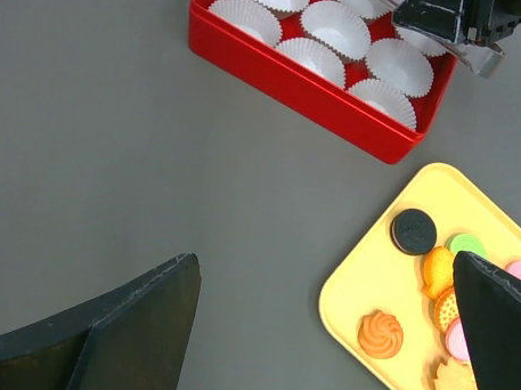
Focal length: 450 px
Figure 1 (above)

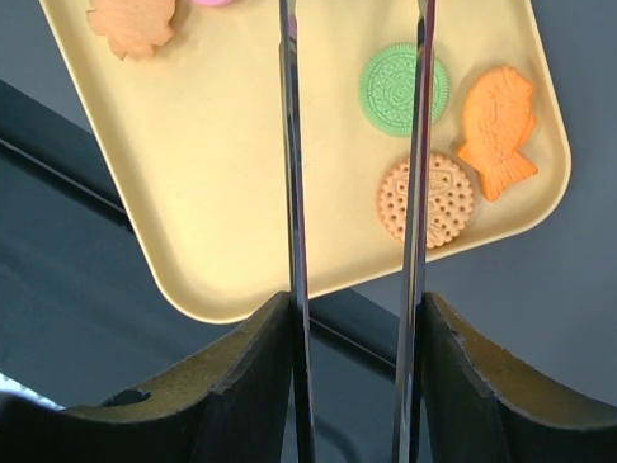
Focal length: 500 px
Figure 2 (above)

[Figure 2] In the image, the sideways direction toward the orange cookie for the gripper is left.
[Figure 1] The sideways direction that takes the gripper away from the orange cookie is left.
